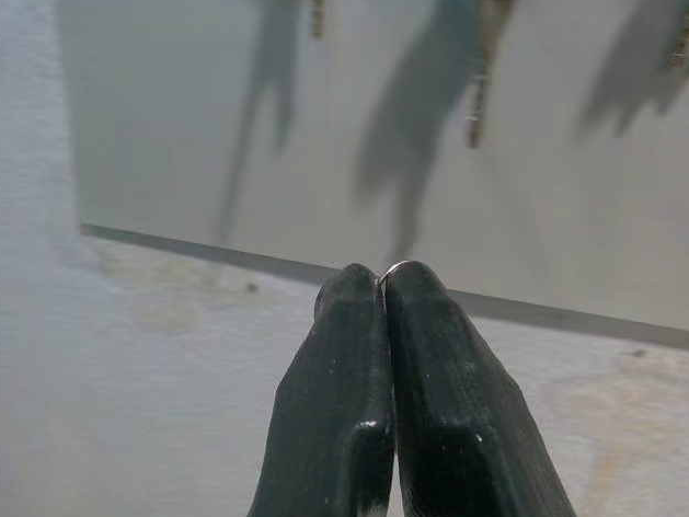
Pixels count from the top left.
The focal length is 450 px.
Q1. Tell me the distance between the camera and the spot at [471, 256]. Use a full sentence.
A1. The picture puts the spot at [471, 256] at a depth of 0.178 m.

Q2. What distance separates the spot at [180, 199] from the camera? Use a full sentence.
A2. Seen from the camera, the spot at [180, 199] lies at a depth of 0.200 m.

Q3. I'd like to know which is nearer the camera: the spot at [657, 436] or the spot at [655, 116]. Use a full sentence.
A3. Weighing the spot at [657, 436] against the spot at [655, 116] for camera distance, the nearer is the spot at [655, 116].

Q4. Is the spot at [393, 62] less than 0.1 m from the camera? Reply YES or NO.
A4. NO

Q5. What distance separates the spot at [229, 127] from the camera? Use a full sentence.
A5. The distance between the lens and the spot at [229, 127] is 0.181 m.

Q6. Camera-to-spot at [108, 213] range? Use a full sentence.
A6. The camera is separated from the spot at [108, 213] by 0.212 m.

Q7. distance between the spot at [393, 62] and the spot at [471, 256]? Use a full sentence.
A7. From the spot at [393, 62] to the spot at [471, 256] it is 0.079 m.

